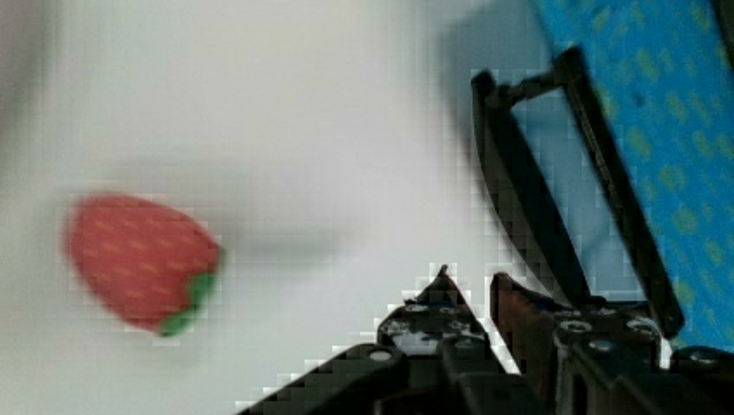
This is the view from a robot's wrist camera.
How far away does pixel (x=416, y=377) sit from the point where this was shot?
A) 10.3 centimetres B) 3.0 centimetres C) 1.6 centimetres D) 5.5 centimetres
A) 10.3 centimetres
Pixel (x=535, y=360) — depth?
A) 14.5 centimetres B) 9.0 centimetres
A) 14.5 centimetres
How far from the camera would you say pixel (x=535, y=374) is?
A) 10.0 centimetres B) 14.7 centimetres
B) 14.7 centimetres
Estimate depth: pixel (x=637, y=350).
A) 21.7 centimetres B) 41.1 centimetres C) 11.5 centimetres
C) 11.5 centimetres
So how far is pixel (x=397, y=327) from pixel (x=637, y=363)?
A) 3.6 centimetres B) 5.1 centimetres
B) 5.1 centimetres
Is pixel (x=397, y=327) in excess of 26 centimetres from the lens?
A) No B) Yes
A) No
